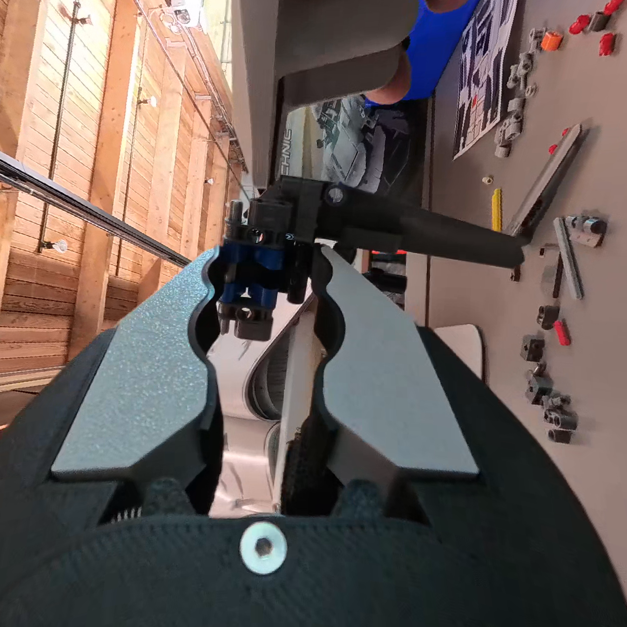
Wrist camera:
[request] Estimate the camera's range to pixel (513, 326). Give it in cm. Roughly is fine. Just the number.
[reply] 31
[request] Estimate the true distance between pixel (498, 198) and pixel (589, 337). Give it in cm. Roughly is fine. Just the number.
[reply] 16
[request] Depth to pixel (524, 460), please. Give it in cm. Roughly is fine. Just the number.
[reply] 7
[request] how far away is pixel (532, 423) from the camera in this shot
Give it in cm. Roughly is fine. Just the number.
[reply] 28
